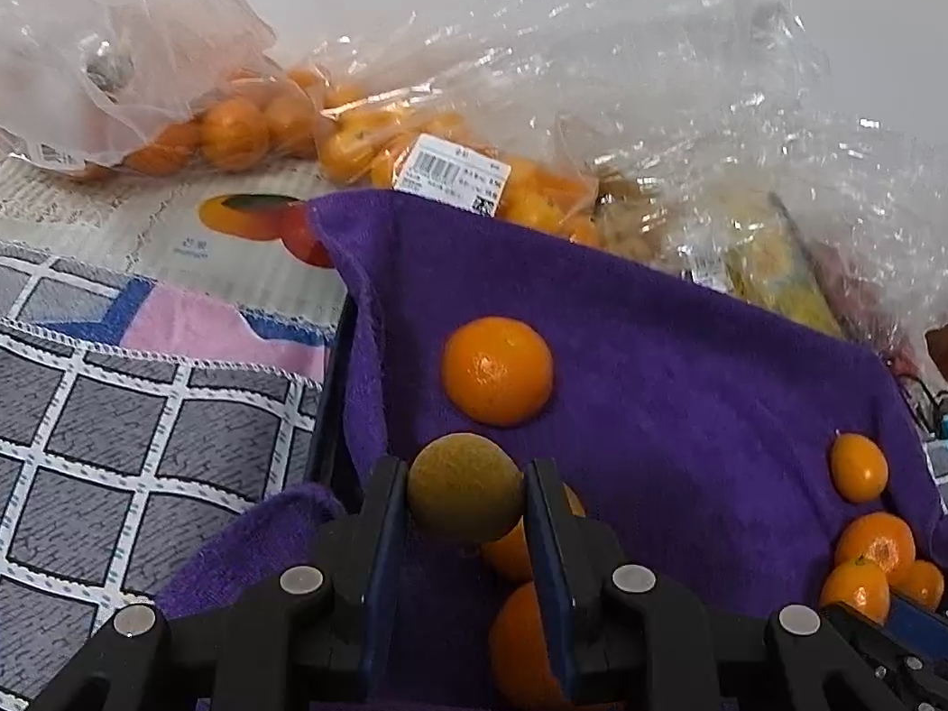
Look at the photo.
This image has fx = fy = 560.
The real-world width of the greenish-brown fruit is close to 2.4 cm.
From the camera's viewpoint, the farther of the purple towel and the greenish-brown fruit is the purple towel.
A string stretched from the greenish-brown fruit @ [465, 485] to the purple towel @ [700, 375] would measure 20.7 cm.
